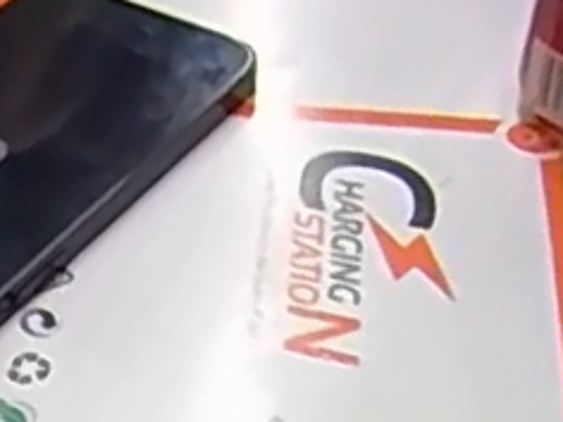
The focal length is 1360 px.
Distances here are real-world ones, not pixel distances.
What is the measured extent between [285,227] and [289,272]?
0.041 feet

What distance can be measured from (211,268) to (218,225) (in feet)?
0.04

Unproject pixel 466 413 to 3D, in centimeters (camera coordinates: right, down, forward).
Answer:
(3.5, 3.8, 25.9)

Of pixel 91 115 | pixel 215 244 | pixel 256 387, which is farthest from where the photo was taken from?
pixel 91 115

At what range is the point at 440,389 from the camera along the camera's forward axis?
26.5 cm

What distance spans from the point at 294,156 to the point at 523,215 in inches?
2.18

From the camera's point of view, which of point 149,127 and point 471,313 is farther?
point 149,127

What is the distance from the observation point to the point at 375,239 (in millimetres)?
300

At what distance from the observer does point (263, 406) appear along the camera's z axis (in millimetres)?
261

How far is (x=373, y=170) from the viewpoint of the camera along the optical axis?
0.32m

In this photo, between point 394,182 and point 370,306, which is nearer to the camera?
point 370,306

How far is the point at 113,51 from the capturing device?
0.34 meters

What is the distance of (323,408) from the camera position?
261mm

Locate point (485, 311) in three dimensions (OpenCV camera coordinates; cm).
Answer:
(4.1, 2.0, 28.2)

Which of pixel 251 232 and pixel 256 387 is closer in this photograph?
pixel 256 387

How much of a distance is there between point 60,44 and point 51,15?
0.01 metres

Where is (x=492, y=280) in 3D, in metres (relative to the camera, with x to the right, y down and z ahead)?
(0.044, 0.014, 0.289)

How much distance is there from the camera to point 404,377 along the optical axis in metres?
0.27

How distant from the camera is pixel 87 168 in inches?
12.08

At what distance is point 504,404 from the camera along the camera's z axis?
259 millimetres

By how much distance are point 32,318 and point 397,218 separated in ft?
0.28

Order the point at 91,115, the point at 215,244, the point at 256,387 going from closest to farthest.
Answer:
the point at 256,387, the point at 215,244, the point at 91,115

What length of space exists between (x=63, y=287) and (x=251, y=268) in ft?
0.13
